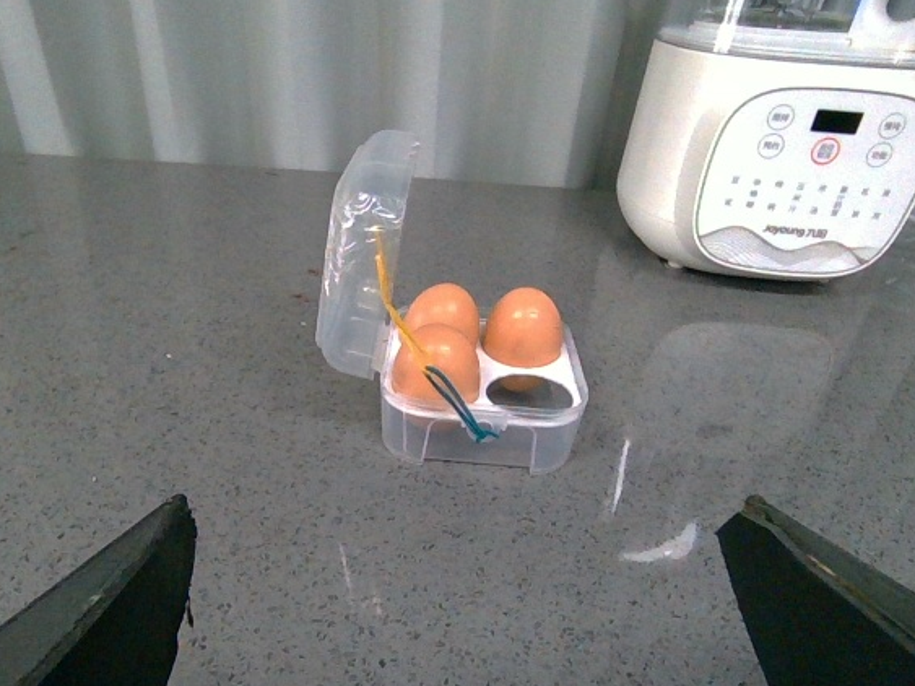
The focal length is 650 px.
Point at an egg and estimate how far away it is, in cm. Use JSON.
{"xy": [442, 304], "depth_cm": 33.6}
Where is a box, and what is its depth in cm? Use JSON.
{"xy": [537, 421], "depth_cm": 29.8}
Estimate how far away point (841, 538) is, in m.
0.286
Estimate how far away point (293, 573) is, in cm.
25.9
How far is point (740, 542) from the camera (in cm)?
9.7
